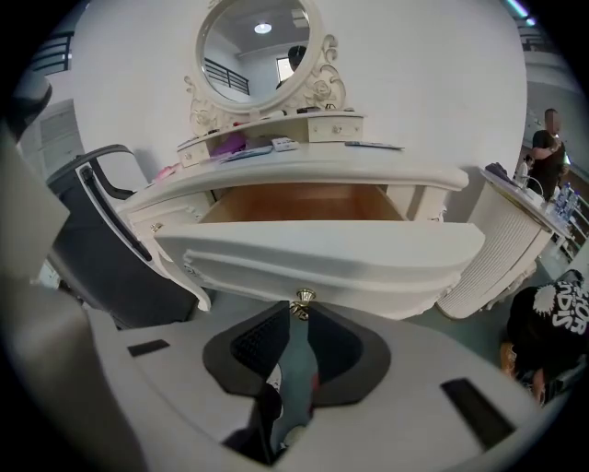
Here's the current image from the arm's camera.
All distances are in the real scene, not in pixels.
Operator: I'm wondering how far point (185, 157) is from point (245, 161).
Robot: Measured point to point, point (245, 161) and point (185, 157) are 447mm apart.
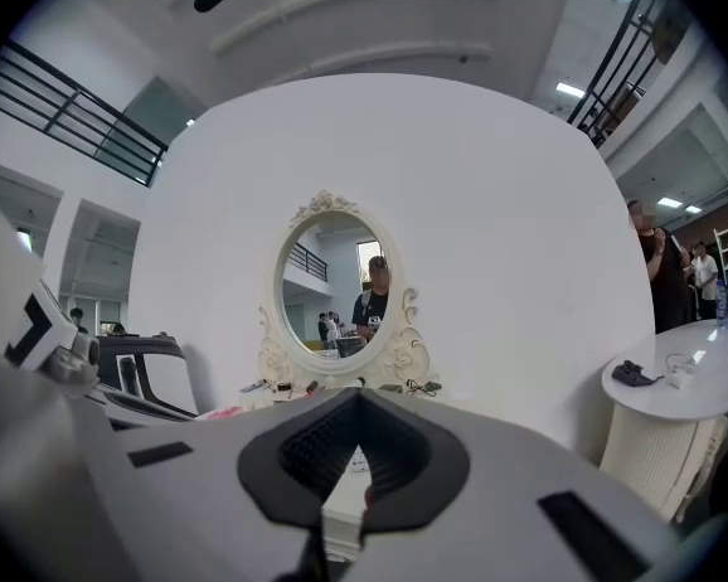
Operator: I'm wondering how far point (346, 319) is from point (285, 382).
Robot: Measured point to point, point (285, 382) and point (346, 319) are 333mm apart.
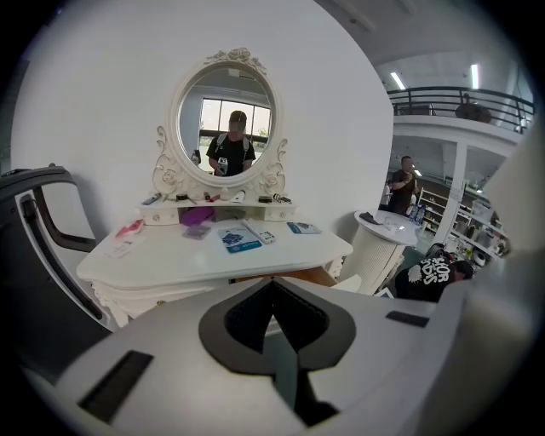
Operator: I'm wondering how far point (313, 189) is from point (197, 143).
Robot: Measured point to point, point (197, 143) and point (313, 189) are 693mm apart.
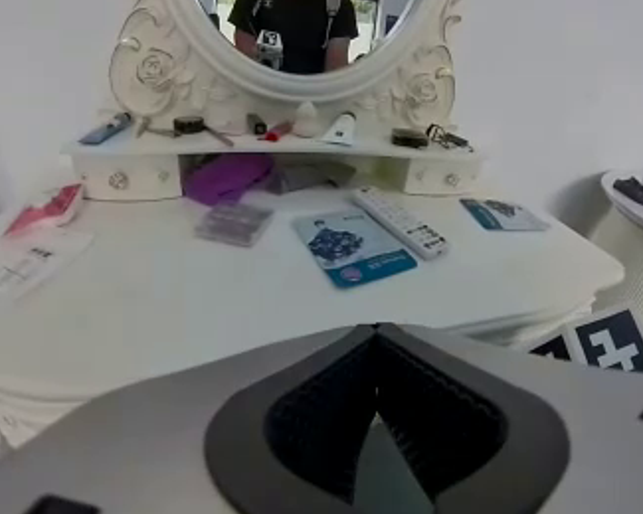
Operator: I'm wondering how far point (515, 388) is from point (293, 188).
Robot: Measured point to point, point (293, 188) and point (515, 388) are 458mm apart.
